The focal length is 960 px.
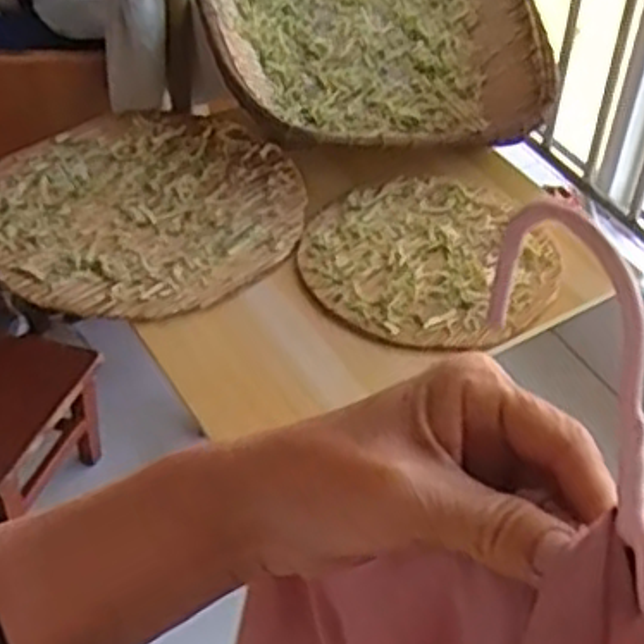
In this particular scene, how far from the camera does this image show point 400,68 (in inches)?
64.52

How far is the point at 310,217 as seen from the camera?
1452 mm

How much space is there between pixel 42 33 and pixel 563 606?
63.93 inches

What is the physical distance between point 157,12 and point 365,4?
393 millimetres

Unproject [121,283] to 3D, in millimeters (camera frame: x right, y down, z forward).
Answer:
(-271, -54, 1333)

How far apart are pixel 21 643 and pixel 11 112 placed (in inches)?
57.68

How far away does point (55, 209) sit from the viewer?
1440mm

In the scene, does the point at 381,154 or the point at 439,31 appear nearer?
the point at 381,154

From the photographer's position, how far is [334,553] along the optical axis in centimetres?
30.9

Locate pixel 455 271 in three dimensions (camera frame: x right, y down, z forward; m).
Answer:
(0.195, -0.074, 1.386)

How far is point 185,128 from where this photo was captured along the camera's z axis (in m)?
1.59

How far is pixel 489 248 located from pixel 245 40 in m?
0.52

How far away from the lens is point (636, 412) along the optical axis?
0.765ft

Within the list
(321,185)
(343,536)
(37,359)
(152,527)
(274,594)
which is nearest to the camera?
(343,536)

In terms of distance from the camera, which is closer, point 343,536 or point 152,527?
point 343,536

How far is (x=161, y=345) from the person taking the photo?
1342mm

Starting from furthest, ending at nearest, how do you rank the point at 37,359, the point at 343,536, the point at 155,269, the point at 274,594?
the point at 37,359, the point at 155,269, the point at 274,594, the point at 343,536

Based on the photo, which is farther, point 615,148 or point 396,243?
point 615,148

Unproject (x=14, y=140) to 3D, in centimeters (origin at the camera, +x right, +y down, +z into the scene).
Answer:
(-53.5, -31.9, 172.0)

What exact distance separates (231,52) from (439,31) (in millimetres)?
411

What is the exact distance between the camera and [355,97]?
1606 millimetres

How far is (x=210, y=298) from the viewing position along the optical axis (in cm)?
134.9

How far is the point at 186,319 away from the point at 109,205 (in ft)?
0.79
